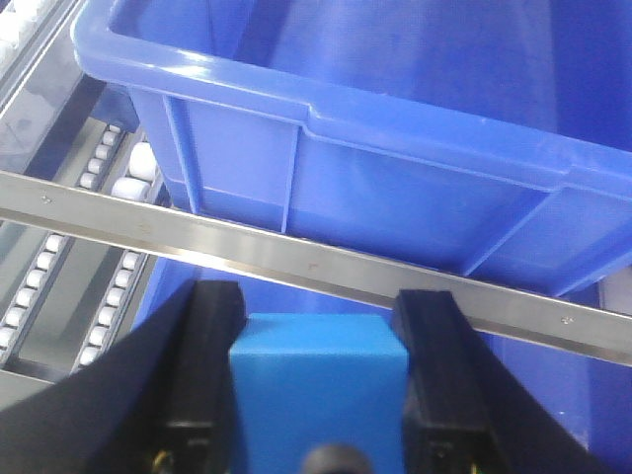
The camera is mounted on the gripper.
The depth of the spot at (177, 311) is 10.1 cm.
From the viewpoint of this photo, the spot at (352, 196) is 29.4 cm away.
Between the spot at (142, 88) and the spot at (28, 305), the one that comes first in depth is the spot at (142, 88).
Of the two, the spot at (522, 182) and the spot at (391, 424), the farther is the spot at (522, 182).
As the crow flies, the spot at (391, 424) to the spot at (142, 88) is 18.9 cm.
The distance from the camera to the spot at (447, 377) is 8.5 cm.
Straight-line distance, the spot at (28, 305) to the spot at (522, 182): 90.1 cm.
